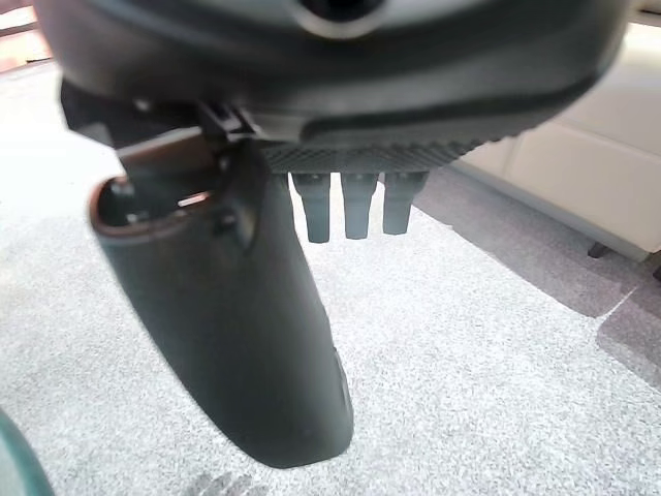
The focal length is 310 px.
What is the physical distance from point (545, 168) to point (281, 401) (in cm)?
67.1

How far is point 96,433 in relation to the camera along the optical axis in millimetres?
447

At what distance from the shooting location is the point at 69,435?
0.448 metres

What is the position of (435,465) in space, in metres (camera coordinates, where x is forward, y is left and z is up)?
(0.381, -0.129, -0.250)

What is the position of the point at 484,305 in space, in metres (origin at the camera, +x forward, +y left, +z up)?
(0.535, -0.266, -0.079)

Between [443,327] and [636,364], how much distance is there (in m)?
0.263

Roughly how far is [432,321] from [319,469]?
0.901 feet

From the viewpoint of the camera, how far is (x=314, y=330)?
0.227 feet

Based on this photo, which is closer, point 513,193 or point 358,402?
point 358,402

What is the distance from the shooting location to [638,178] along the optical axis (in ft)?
1.504

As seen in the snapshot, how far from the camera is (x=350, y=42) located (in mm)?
43

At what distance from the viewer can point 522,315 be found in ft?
1.690

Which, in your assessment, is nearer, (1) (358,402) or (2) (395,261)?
(1) (358,402)

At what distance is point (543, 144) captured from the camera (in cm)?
54.9

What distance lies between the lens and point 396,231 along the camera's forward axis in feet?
0.443

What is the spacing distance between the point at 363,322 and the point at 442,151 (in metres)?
0.486

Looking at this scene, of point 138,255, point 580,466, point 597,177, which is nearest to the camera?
point 138,255

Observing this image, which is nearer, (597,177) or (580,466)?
(580,466)

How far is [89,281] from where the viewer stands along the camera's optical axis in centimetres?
68.2

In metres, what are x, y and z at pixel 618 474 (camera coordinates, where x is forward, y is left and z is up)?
(0.354, -0.334, -0.249)

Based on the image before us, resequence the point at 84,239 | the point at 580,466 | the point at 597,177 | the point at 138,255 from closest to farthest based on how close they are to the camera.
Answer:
the point at 138,255 → the point at 580,466 → the point at 597,177 → the point at 84,239

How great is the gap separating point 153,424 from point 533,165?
766mm
